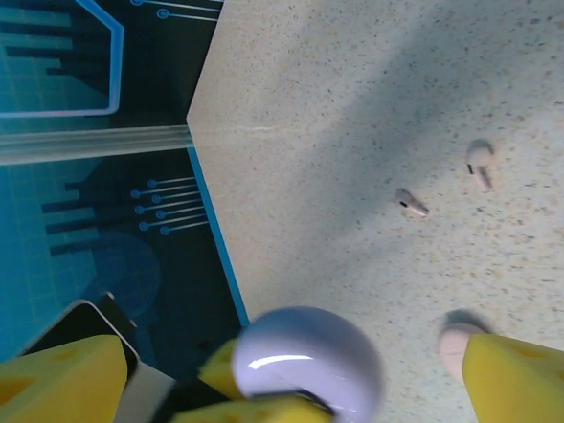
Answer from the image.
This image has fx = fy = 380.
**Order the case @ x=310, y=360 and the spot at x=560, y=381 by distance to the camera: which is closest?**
spot at x=560, y=381

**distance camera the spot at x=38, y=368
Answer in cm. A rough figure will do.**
7

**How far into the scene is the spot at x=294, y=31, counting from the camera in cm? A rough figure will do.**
43

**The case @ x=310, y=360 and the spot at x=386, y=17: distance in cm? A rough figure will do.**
31

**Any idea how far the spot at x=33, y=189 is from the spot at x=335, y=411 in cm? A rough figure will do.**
79

